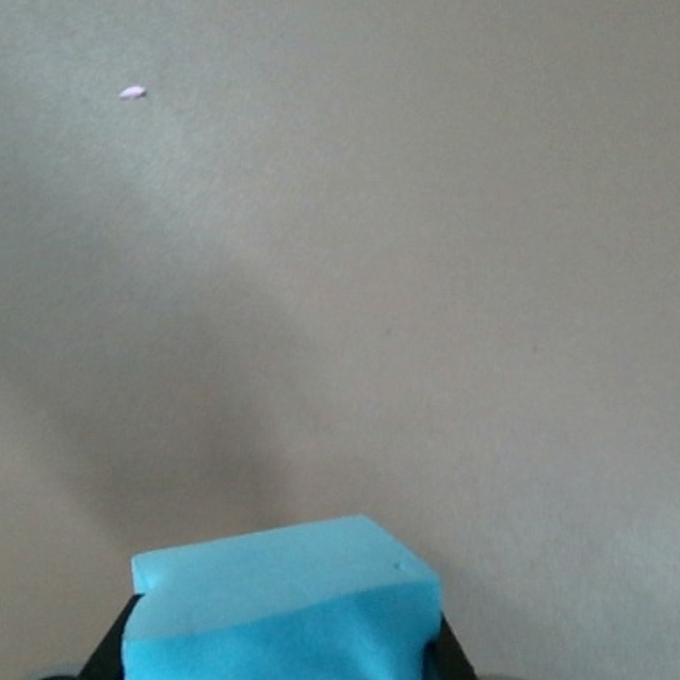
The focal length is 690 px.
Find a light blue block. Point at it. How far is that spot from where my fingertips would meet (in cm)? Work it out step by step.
Where the fingertips would meet: pixel (287, 653), depth ≈ 16.4 cm
Light blue block: pixel (276, 643), depth ≈ 12.6 cm
Forward = object depth - fingertip depth = 12.6 - 16.4 = -3.8 cm
Right of the fingertips ≈ 0.0 cm
Down from the fingertips ≈ -1.6 cm
Distance = sqrt(forward^2 + right^2 + down^2) = sqrt((-3.8)^2 + 0.0^2 + (-1.6)^2) = 4.1 cm
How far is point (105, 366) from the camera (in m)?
0.251
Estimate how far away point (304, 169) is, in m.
0.245
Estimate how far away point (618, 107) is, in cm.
24.4
